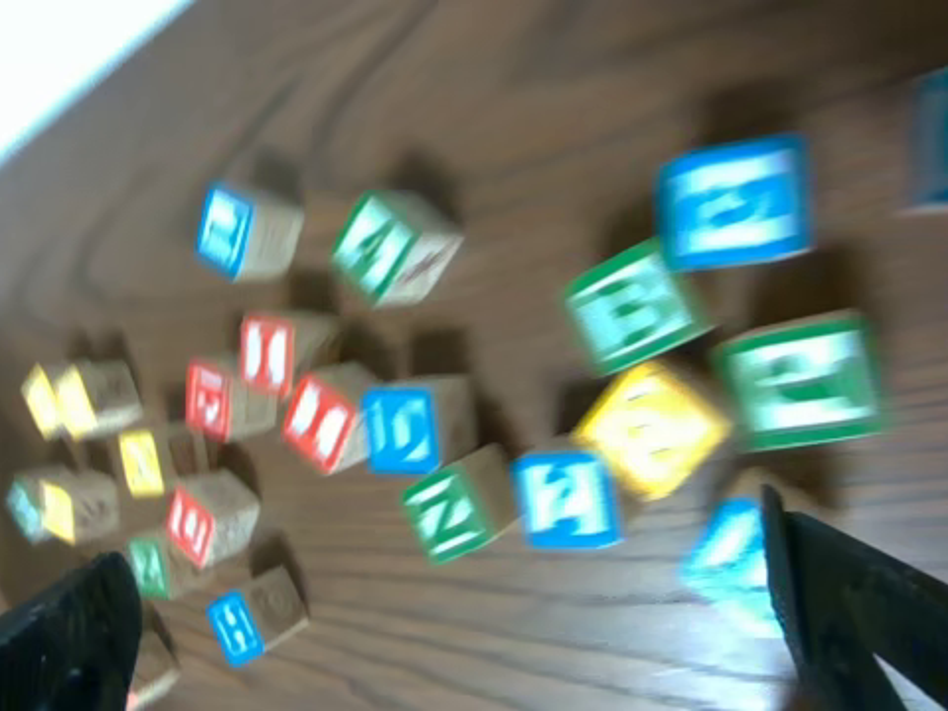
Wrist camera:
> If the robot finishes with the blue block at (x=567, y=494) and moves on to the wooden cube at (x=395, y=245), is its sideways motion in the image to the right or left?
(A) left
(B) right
A
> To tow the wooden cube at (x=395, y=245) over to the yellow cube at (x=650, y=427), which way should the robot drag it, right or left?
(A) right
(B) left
A
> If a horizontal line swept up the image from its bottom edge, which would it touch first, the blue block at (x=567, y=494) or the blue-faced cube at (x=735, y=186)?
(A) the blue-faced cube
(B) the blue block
B
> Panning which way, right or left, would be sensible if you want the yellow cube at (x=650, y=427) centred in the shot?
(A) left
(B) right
B
